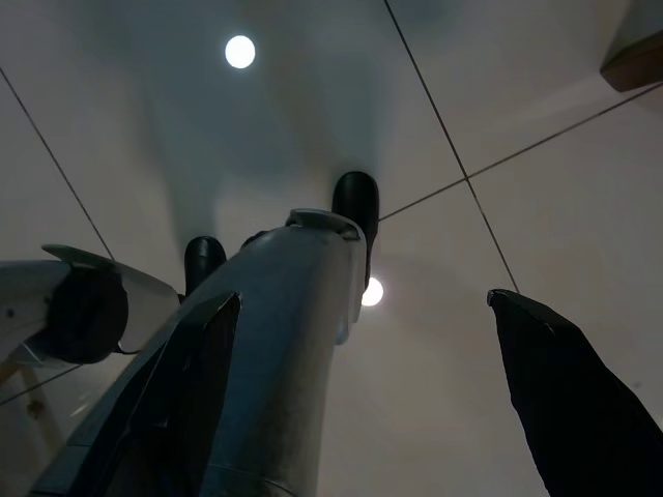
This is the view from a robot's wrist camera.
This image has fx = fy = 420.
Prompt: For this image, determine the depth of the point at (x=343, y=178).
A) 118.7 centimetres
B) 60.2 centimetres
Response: B)

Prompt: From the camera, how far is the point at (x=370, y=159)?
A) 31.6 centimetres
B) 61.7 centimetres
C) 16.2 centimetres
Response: B)

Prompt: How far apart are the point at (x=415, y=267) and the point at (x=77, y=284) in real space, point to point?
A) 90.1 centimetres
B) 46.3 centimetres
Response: B)

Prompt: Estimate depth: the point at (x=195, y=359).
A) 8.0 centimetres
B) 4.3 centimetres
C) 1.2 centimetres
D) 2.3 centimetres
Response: A)

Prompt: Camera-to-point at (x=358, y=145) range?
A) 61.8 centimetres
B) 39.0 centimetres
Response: A)

